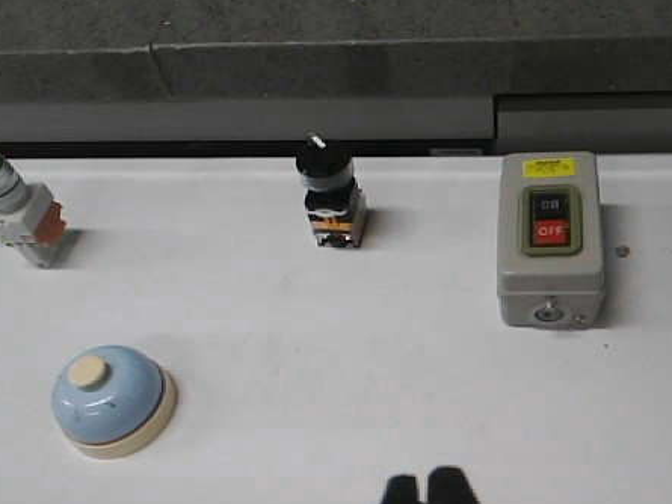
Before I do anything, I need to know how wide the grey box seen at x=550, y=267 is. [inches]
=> 2.2 in
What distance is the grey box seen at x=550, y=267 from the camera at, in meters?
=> 0.401 m
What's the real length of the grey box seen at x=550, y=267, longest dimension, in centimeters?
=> 10.7 cm
